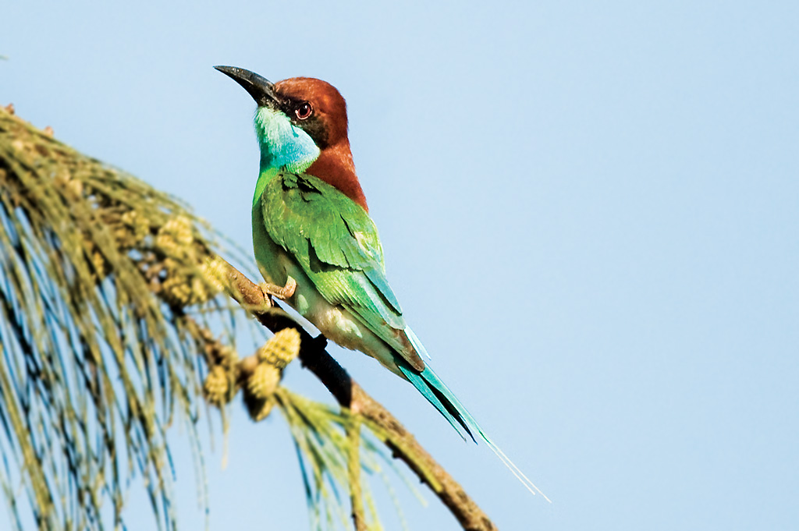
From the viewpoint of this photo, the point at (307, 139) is 67cm away.
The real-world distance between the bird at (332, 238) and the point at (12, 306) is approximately 29cm.
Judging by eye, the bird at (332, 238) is 61cm from the camera.
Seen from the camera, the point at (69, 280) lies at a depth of 33cm.
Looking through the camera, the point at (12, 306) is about 33cm away.
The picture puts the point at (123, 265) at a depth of 33cm.
